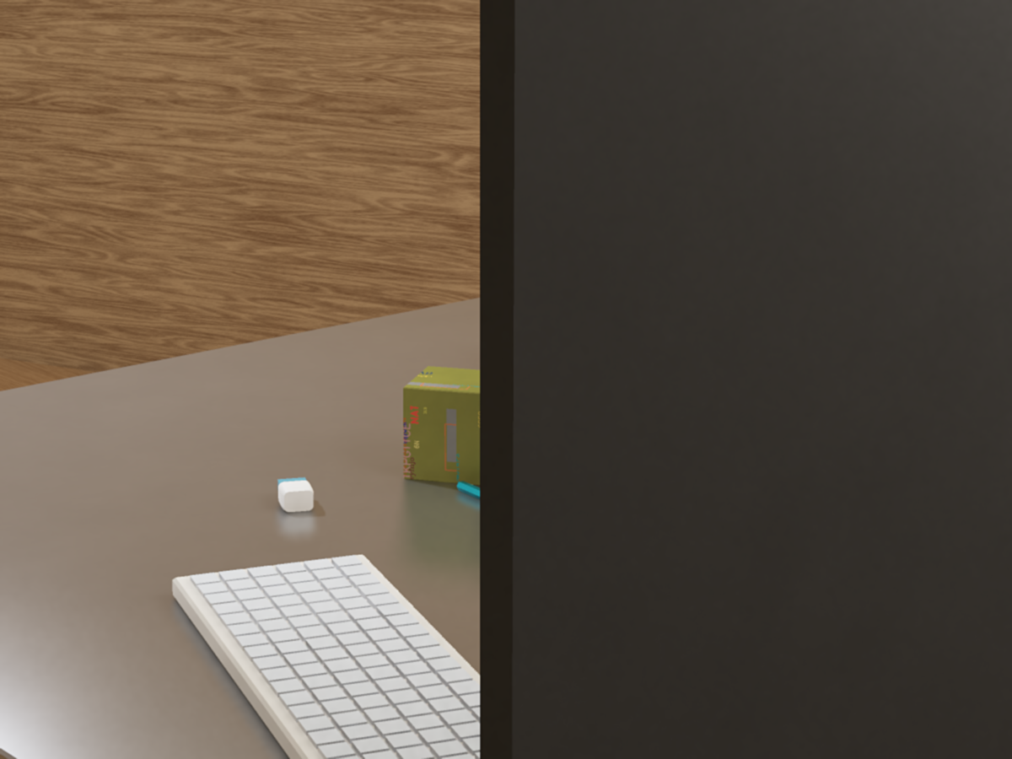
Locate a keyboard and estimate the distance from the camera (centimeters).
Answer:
(337, 660), 142.8 centimeters

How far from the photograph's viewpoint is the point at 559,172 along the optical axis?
92.4 cm

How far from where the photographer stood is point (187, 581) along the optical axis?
1.56m

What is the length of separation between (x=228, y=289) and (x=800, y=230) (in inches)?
156.95

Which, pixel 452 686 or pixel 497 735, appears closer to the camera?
pixel 497 735

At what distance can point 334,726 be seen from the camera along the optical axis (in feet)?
4.41

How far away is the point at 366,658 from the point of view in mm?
1432

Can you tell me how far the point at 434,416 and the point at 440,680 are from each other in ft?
1.37

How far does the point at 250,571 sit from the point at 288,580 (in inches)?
1.22

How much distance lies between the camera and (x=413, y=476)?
5.958 ft

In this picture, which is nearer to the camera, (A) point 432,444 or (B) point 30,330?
(A) point 432,444

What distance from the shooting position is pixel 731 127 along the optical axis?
0.98 m

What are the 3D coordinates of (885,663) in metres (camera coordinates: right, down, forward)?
(0.174, 0.130, 1.118)

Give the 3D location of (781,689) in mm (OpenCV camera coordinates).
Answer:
(121, 137, 1073)

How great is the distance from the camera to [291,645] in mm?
1451

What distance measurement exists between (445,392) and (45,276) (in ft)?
11.44

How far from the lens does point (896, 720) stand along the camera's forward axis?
44.62 inches

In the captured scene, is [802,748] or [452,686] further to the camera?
[452,686]
